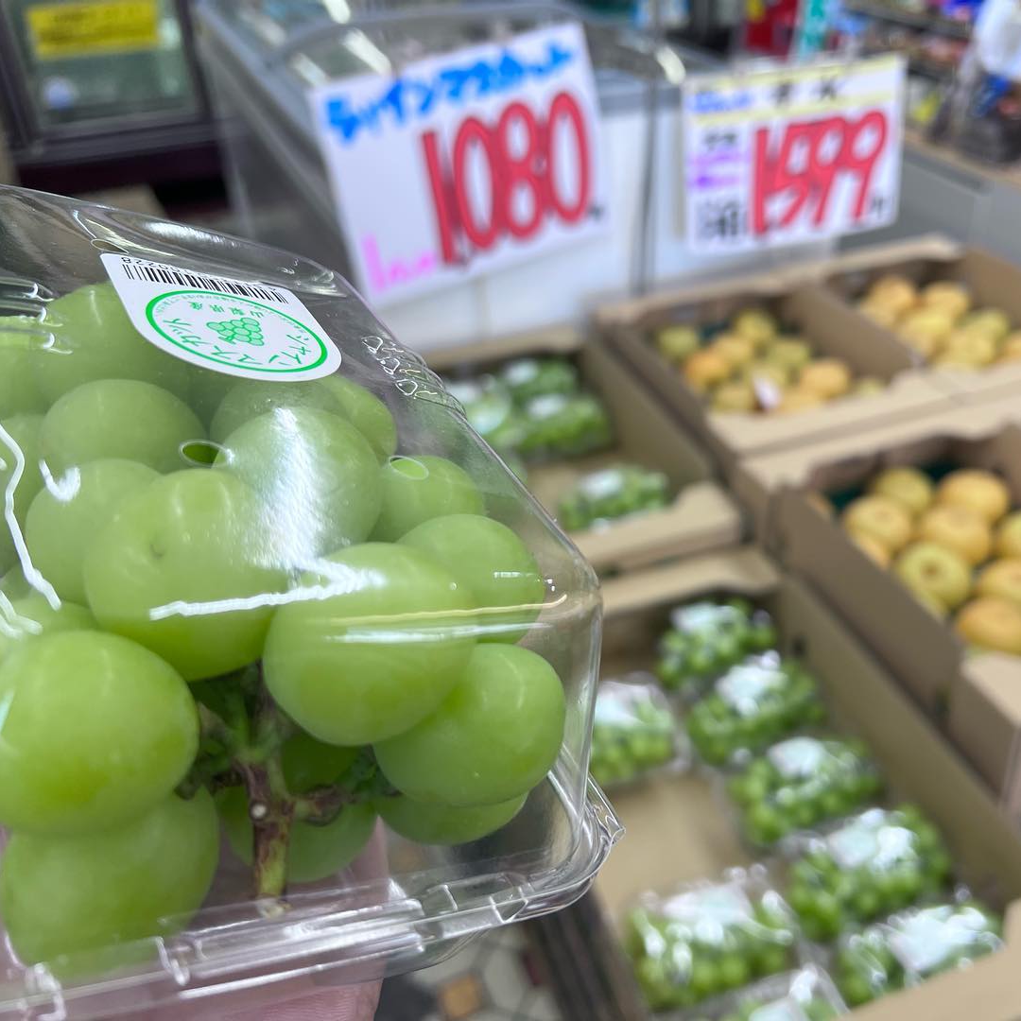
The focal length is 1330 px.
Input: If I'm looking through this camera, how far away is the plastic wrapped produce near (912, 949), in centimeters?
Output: 90.8
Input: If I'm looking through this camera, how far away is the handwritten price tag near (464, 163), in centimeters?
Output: 122.8
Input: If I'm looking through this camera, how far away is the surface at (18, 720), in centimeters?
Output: 49.2
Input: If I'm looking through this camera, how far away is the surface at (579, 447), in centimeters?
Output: 136.6
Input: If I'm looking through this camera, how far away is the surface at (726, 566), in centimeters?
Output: 115.9
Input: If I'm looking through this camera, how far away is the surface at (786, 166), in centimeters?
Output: 136.6
